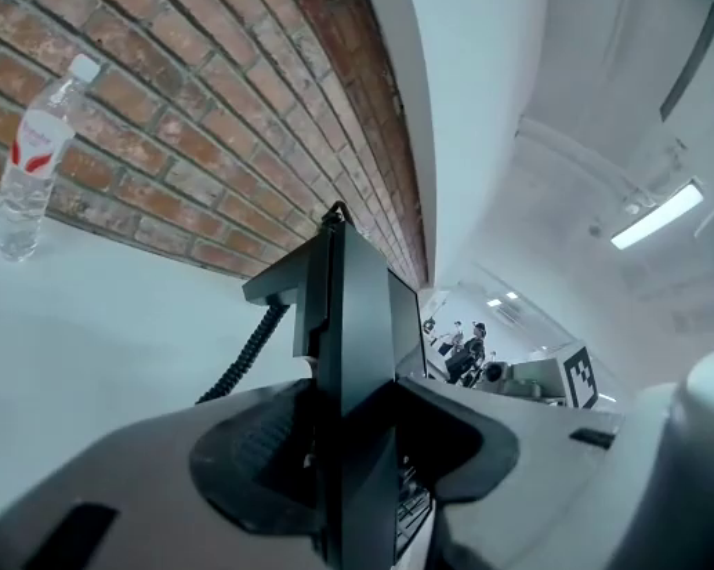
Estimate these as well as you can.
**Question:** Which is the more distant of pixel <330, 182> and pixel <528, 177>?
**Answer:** pixel <528, 177>

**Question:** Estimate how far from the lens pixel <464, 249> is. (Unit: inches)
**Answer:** 112.4

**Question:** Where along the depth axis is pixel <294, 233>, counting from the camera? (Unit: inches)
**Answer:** 23.2

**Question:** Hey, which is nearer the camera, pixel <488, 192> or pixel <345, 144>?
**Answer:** pixel <345, 144>

